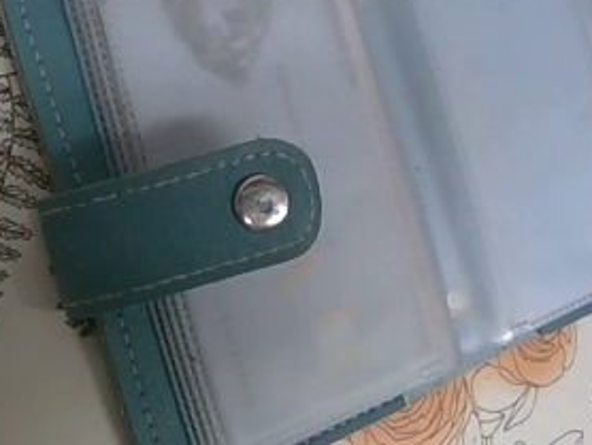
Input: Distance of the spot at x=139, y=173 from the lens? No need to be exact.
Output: 6 inches.
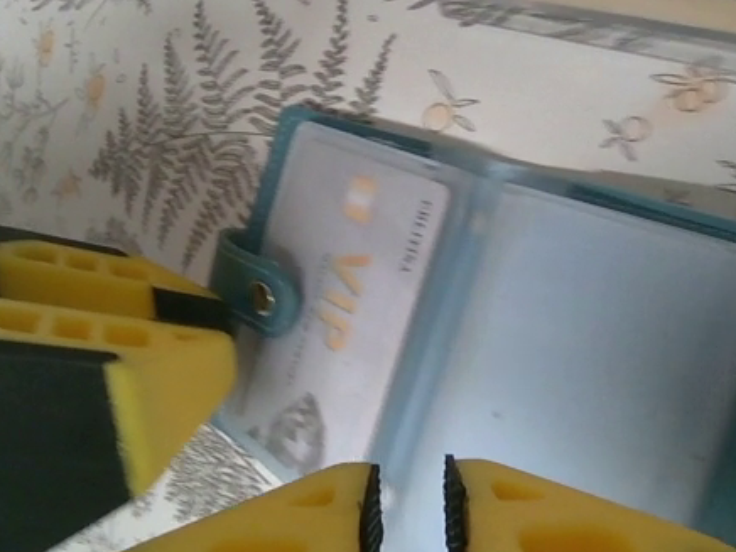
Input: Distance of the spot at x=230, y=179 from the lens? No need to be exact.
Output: 9 inches.
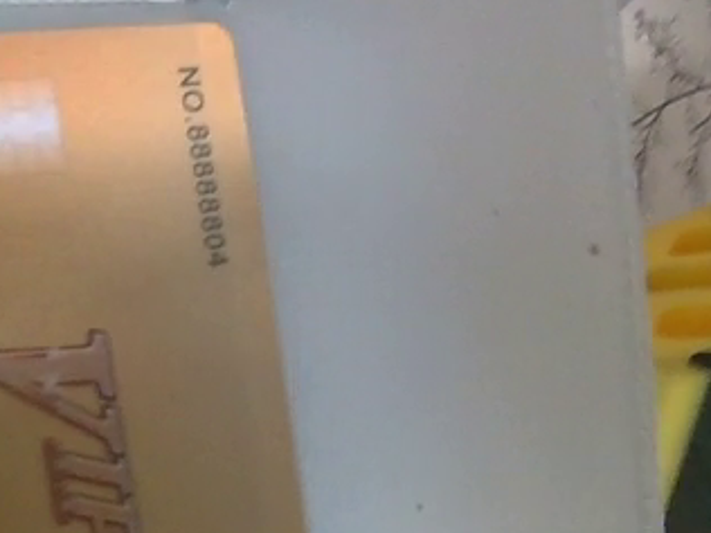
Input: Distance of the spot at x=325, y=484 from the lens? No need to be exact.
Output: 4 inches.
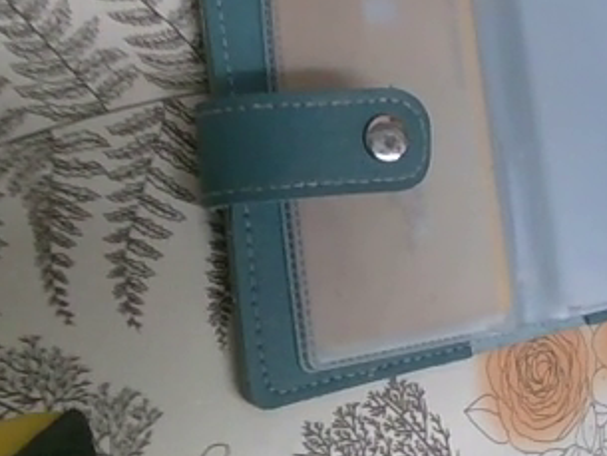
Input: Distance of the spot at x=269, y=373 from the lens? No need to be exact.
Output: 6 inches.
